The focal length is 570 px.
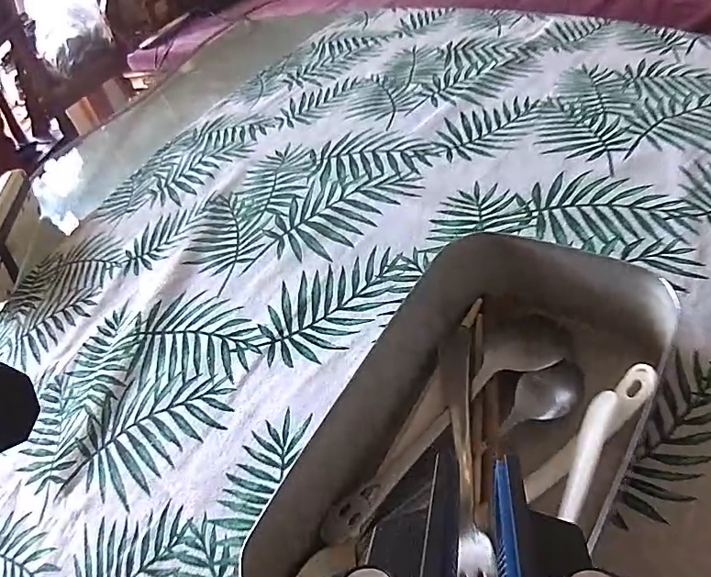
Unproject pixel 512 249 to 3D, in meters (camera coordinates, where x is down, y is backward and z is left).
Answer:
(-0.021, -0.280, -0.079)

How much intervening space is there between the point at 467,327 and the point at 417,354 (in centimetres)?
3.9

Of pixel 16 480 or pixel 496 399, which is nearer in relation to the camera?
pixel 496 399

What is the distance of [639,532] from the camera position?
0.675 ft

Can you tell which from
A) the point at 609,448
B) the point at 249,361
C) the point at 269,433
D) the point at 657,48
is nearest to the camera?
the point at 609,448

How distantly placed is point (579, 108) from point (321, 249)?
0.246 m

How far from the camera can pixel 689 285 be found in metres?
0.281

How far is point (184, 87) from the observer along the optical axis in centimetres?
76.2

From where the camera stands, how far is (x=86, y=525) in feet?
0.994

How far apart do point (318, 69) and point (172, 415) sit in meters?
0.462

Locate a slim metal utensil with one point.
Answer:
(477,557)

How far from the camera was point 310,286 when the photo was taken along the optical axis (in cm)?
37.8

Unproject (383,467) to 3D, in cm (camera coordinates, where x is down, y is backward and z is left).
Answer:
(8.5, -26.0, -1.2)

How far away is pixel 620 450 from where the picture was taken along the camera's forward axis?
22.3cm

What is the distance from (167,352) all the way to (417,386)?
0.629ft

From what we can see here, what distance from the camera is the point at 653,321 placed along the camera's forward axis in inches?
9.51

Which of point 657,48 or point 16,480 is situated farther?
point 657,48

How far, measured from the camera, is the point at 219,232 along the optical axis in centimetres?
46.2
